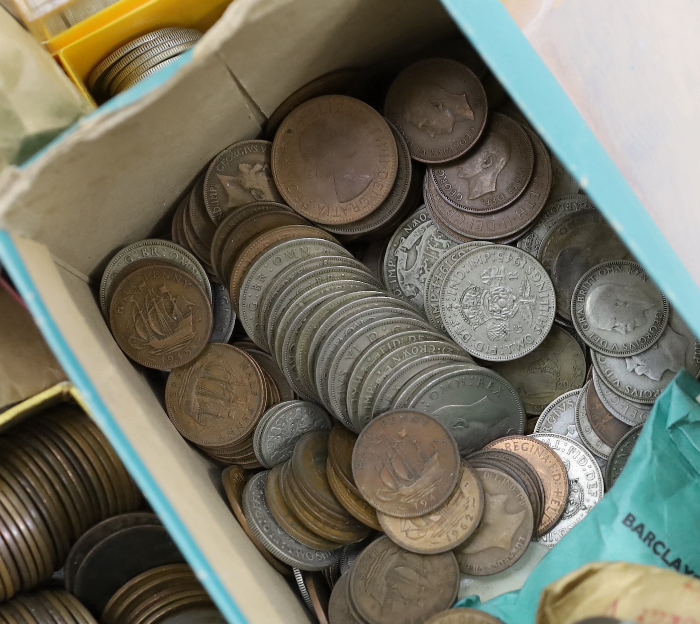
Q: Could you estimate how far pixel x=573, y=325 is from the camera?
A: I'd estimate 24.4 centimeters.
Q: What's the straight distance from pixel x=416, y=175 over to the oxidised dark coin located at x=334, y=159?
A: 2.4 centimeters or so.
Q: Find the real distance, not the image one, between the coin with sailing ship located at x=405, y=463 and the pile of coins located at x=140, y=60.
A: It comes to 11.4 centimeters.
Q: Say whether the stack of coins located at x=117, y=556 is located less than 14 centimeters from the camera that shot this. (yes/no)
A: No
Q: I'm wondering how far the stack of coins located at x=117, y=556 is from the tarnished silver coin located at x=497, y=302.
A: Around 11.5 centimeters.
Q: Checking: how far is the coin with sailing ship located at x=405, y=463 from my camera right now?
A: About 21.9 centimeters.
